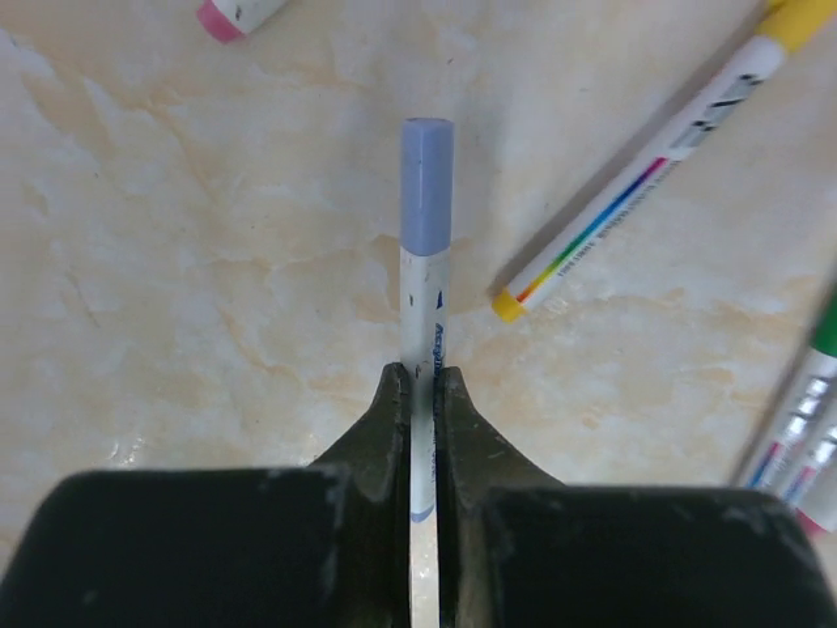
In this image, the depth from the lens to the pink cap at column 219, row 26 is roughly 12.9 cm.
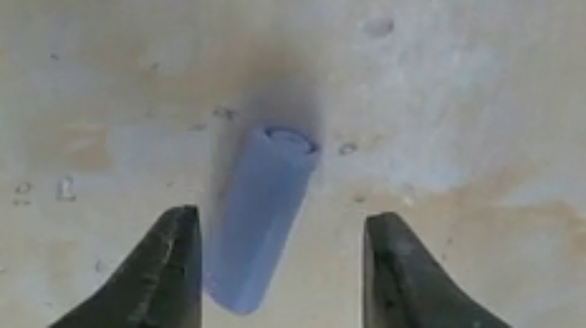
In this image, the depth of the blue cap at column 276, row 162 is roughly 15.6 cm.
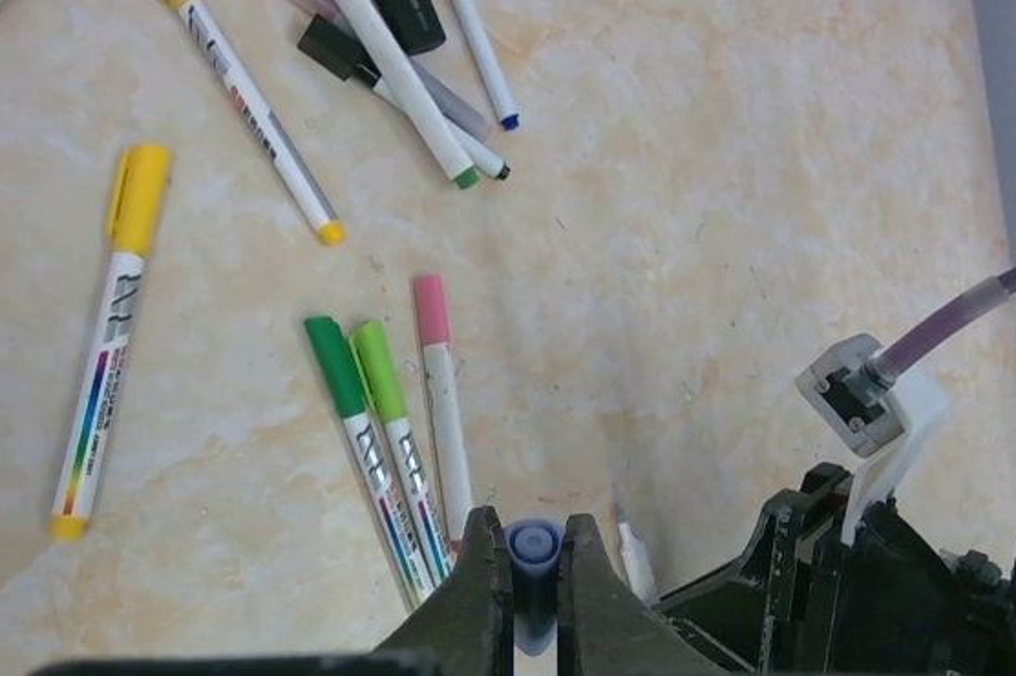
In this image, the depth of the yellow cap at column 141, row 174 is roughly 25.1 cm.
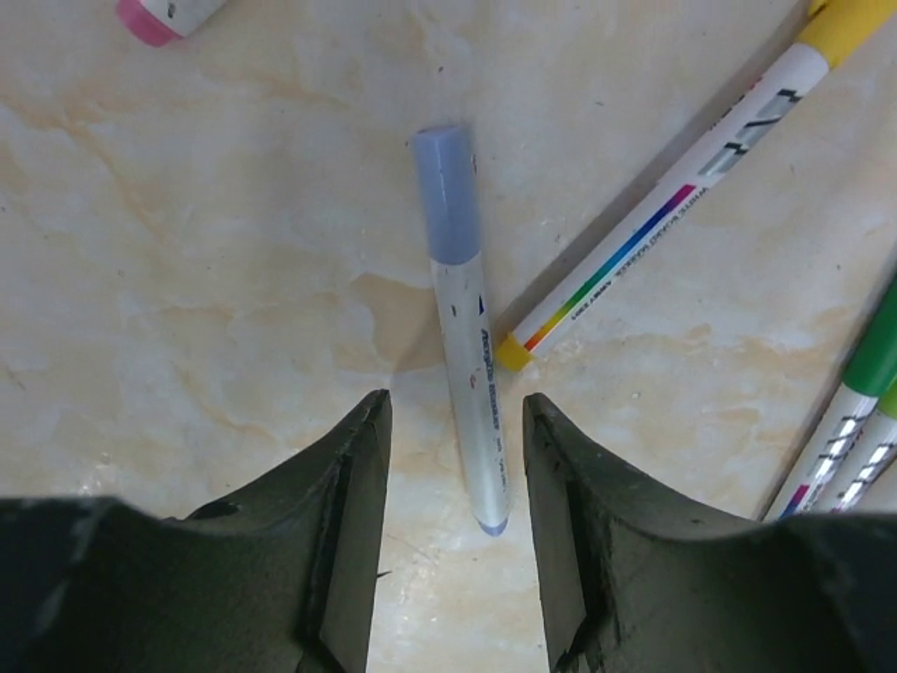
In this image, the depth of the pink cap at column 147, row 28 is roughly 10.9 cm.
